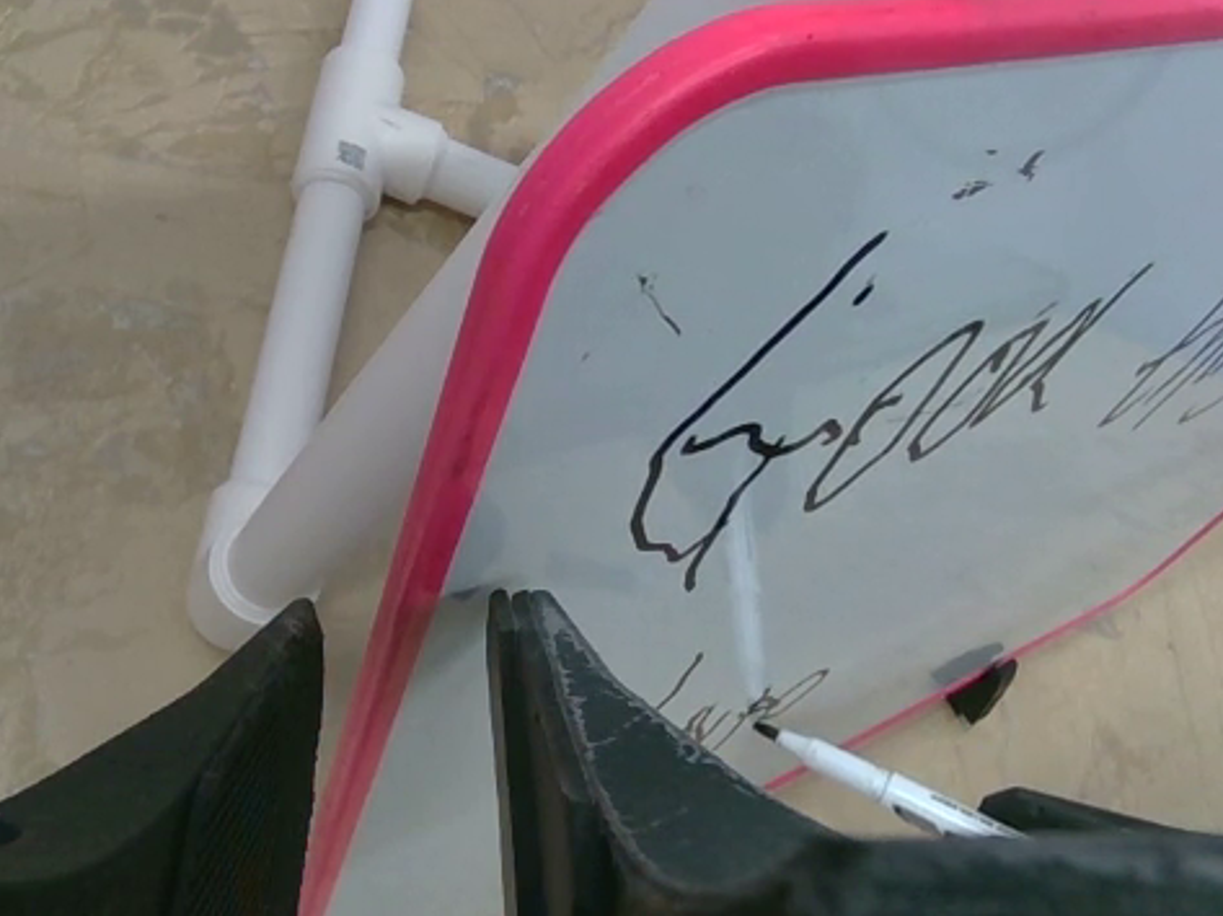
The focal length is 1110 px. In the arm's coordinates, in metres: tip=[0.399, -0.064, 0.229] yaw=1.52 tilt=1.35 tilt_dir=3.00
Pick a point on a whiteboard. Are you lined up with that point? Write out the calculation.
Whiteboard: pixel (978, 288)
Going straight down, the gripper lands at: (423, 611)
Error right in the image: about 0.064 m
Error up in the image: about 0.040 m
Image right, in the arm's axes = (cos(yaw), sin(yaw)) = (cos(1.52), sin(1.52)) = (0.051, 0.999)
Image up, in the arm's axes = (-sin(yaw), cos(yaw)) = (-0.999, 0.051)
Move = error right * image right + error up * image up = 0.064 * (0.051, 0.999) + 0.040 * (-0.999, 0.051) = (-0.037, 0.066) m
Goal = tip + move = (0.399, -0.064) + (-0.037, 0.066) = (0.362, 0.002) m
Length of the move = sqrt((-0.037)^2 + 0.066^2) = 0.076 m
Lined up (within 0.02 m)? 0.076 >= 0.02, so no
